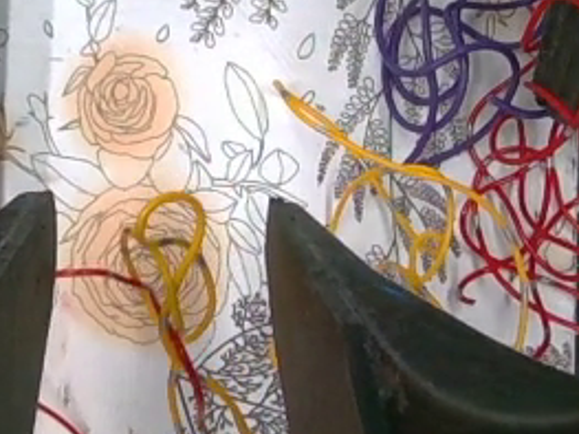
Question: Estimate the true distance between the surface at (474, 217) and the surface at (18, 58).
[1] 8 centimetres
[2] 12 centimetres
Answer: [2]

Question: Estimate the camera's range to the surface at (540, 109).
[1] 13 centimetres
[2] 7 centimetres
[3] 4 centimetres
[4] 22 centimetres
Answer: [4]

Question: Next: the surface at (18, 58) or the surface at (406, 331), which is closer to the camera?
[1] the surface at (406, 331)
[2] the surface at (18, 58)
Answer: [1]

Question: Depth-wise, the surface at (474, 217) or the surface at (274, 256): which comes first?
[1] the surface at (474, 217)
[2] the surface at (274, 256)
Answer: [2]

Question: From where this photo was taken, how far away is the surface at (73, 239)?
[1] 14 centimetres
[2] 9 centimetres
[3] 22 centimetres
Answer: [3]

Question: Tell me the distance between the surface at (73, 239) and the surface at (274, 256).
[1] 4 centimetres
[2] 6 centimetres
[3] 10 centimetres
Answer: [3]

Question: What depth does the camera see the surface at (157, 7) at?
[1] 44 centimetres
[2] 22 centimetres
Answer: [2]

